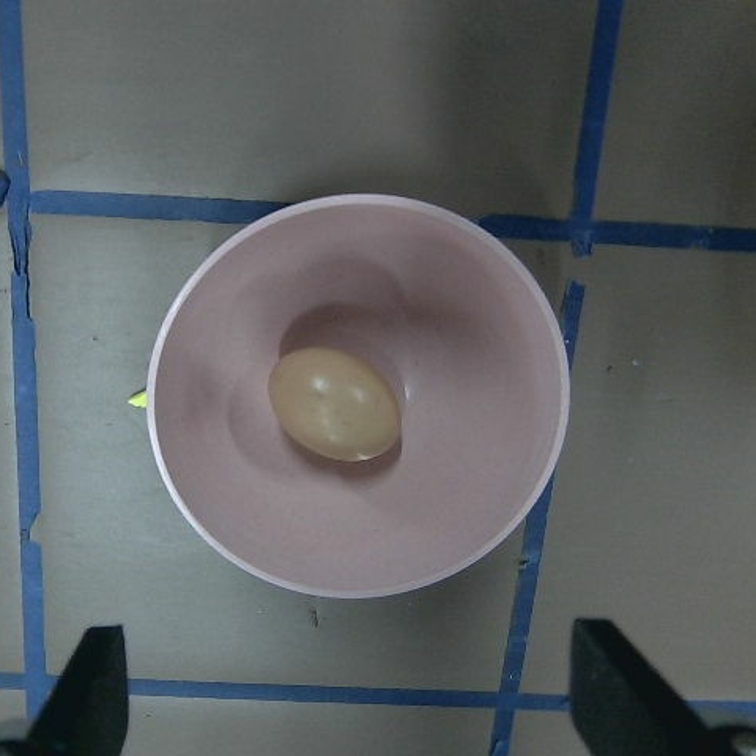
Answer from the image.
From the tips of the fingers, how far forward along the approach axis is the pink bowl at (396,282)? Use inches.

5.8 in.

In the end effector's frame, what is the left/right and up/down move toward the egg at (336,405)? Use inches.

Right by 0.3 in, up by 1.3 in.

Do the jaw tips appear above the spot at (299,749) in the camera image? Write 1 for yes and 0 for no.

1.

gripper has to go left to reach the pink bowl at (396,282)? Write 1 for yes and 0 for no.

0

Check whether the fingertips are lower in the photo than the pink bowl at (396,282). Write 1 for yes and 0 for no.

1.

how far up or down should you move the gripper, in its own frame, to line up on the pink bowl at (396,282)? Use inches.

Up by 3.3 in.

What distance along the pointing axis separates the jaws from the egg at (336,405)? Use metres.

0.130 m.

